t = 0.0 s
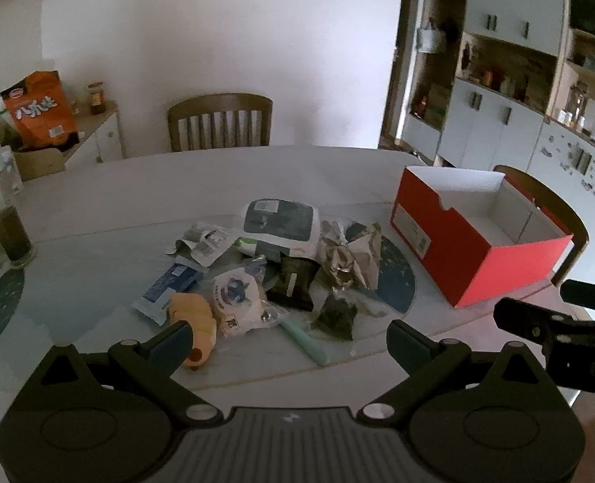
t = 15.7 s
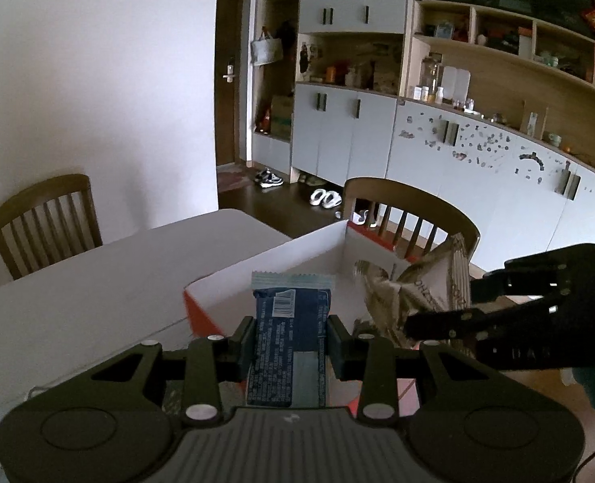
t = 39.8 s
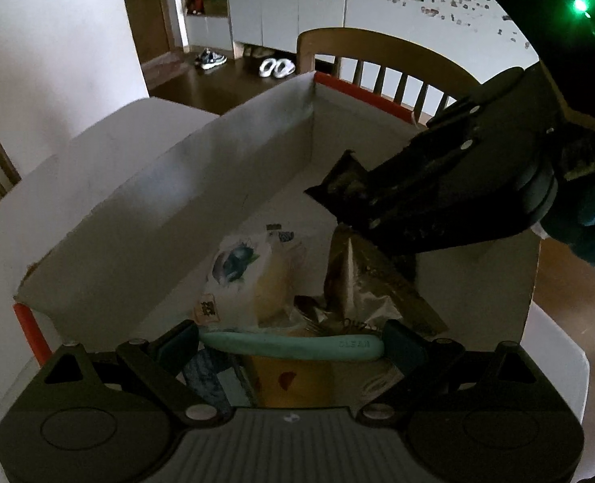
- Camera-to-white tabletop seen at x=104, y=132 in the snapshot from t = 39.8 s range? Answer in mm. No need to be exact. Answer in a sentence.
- The distance from the camera to the white tabletop seen at x=104, y=132 in the snapshot from t = 39.8 s is 365 millimeters.
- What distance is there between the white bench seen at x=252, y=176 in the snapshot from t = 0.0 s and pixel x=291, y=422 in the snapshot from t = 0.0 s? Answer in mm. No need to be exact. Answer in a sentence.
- Measured in 3D, the distance from the white bench seen at x=252, y=176 in the snapshot from t = 0.0 s to pixel x=291, y=422 in the snapshot from t = 0.0 s is 579 millimeters.
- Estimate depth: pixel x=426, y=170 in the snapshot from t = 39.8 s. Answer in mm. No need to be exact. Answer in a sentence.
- Looking through the camera, pixel x=426, y=170 in the snapshot from t = 39.8 s is about 127 millimeters away.
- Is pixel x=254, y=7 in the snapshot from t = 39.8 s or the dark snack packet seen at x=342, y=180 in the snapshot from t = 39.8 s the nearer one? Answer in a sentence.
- Checking pixel x=254, y=7 in the snapshot from t = 39.8 s against the dark snack packet seen at x=342, y=180 in the snapshot from t = 39.8 s, the one with less depth is the dark snack packet seen at x=342, y=180 in the snapshot from t = 39.8 s.
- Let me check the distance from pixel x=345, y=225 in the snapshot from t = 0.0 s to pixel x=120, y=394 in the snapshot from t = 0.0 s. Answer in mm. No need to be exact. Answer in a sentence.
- Taking depth into account, pixel x=345, y=225 in the snapshot from t = 0.0 s and pixel x=120, y=394 in the snapshot from t = 0.0 s are 457 millimeters apart.
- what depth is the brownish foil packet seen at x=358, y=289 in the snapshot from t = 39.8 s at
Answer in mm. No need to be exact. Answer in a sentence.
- The camera is separated from the brownish foil packet seen at x=358, y=289 in the snapshot from t = 39.8 s by 174 millimeters.
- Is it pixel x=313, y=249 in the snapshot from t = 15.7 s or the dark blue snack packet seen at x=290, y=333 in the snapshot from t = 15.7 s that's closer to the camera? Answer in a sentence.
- The nearer to the camera, of pixel x=313, y=249 in the snapshot from t = 15.7 s and the dark blue snack packet seen at x=290, y=333 in the snapshot from t = 15.7 s, is the dark blue snack packet seen at x=290, y=333 in the snapshot from t = 15.7 s.
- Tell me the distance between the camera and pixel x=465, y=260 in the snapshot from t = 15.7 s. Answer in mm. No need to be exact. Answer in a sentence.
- Judging by eye, pixel x=465, y=260 in the snapshot from t = 15.7 s is 197 millimeters from the camera.
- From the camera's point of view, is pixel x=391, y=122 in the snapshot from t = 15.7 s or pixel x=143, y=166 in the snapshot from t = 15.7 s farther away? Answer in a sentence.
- Out of pixel x=143, y=166 in the snapshot from t = 15.7 s and pixel x=391, y=122 in the snapshot from t = 15.7 s, the one further from the camera is pixel x=391, y=122 in the snapshot from t = 15.7 s.
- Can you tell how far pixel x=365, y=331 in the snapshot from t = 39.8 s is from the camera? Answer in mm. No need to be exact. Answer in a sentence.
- From where the picture was taken, pixel x=365, y=331 in the snapshot from t = 39.8 s is about 166 millimeters away.
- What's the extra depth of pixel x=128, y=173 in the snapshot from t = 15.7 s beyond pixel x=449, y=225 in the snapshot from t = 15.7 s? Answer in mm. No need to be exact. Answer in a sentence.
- Subtracting the depth of pixel x=449, y=225 in the snapshot from t = 15.7 s from that of pixel x=128, y=173 in the snapshot from t = 15.7 s gives 316 millimeters.
